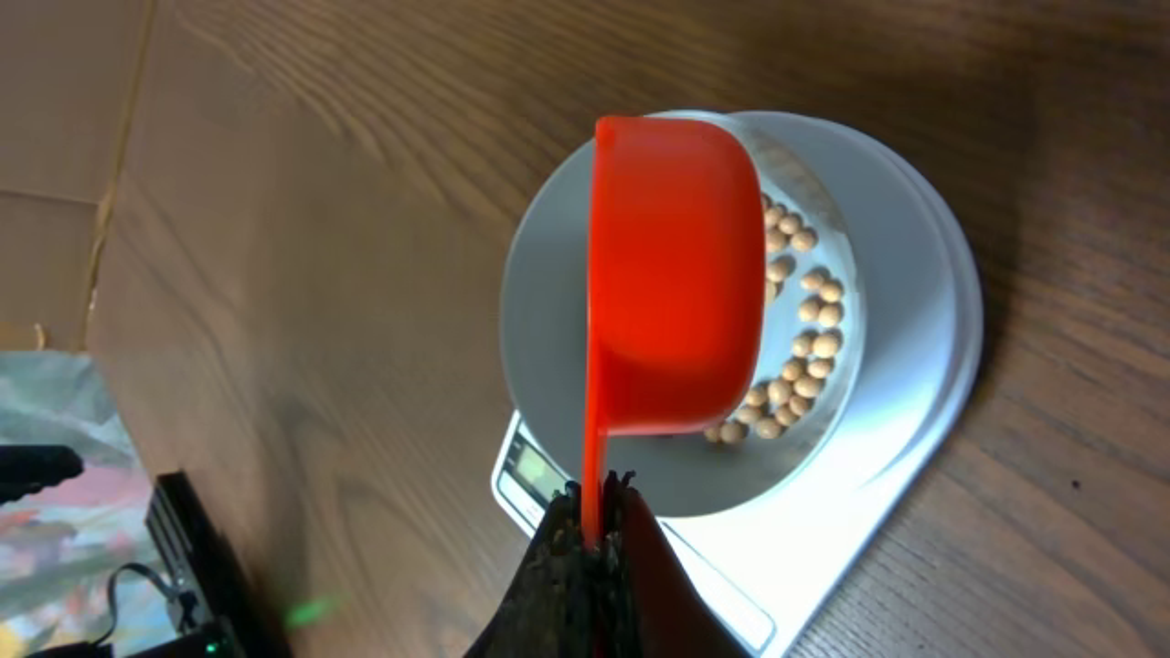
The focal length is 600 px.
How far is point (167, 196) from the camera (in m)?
0.62
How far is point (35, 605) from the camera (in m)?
0.95
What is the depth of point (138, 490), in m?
0.97
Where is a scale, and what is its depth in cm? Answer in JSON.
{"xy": [770, 551], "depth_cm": 21.3}
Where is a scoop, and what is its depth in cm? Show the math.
Location: (677, 225)
Endpoints: (588, 330), (759, 336)
Size in pixels = √((759 − 588)² + (336 − 330)²) = 171 px
Physical size ≈ 2.8 cm
Depth = focal length × physical size / size in pixels = 600 × 2.8 / 171 = 9.8 cm
